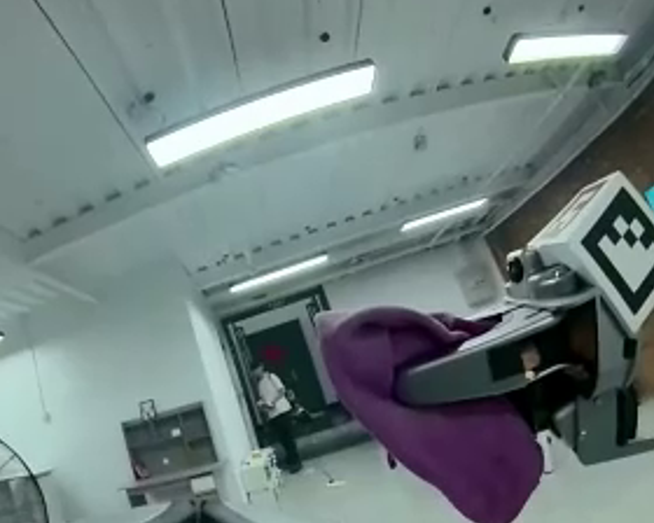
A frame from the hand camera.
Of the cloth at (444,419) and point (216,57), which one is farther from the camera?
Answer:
Point (216,57) is the farther one.
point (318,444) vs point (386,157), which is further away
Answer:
That would be point (318,444).
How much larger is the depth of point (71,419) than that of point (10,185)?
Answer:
Depth difference is 4 feet.
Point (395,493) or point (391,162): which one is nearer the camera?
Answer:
Looks like point (395,493).
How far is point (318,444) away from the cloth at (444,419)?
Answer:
roughly 18 feet
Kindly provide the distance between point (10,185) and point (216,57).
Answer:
Somewhere around 5 feet.
